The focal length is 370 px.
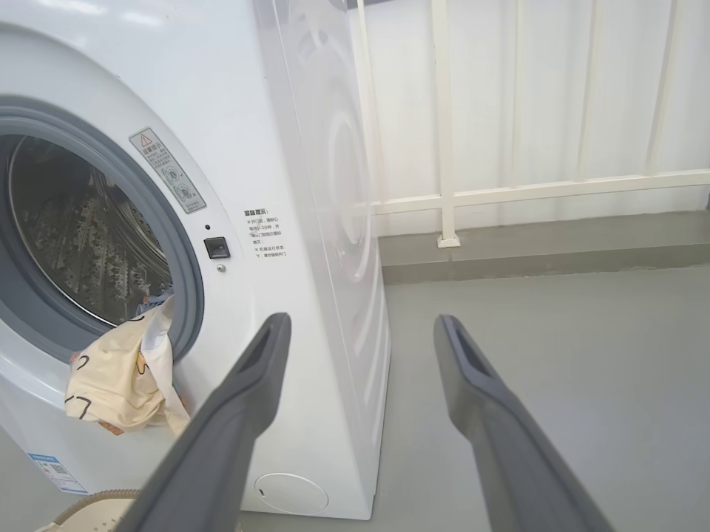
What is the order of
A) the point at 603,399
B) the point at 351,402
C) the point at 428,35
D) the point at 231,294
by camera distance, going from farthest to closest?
1. the point at 428,35
2. the point at 603,399
3. the point at 351,402
4. the point at 231,294

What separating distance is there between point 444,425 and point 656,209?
1.15m

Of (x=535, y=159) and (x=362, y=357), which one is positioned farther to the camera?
(x=535, y=159)

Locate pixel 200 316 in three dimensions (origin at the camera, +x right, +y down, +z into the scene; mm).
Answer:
(-177, 58, 407)

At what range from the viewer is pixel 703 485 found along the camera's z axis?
19.31 inches

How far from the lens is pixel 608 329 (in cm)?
85.0

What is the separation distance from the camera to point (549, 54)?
42.46 inches

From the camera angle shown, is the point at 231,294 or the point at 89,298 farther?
the point at 89,298

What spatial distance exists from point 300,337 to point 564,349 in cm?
70.2

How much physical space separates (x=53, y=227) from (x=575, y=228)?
1.41m

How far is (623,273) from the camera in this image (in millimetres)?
1055

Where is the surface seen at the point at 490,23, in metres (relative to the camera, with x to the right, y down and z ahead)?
(0.384, -0.689, 1.072)

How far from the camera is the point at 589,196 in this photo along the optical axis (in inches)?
49.66

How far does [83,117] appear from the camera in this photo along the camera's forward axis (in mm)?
328

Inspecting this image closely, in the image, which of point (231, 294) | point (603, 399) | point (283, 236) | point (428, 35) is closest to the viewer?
point (283, 236)

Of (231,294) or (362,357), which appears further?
(362,357)

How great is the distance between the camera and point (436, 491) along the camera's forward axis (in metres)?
0.56

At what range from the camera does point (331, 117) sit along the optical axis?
1.483 ft

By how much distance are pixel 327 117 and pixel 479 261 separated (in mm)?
847

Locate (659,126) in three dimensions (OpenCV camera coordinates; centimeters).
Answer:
(90.2, -41.4, 108.8)

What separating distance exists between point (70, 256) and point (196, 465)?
778 millimetres

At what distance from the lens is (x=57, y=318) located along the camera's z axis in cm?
49.9

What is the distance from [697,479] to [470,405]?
2.320 feet
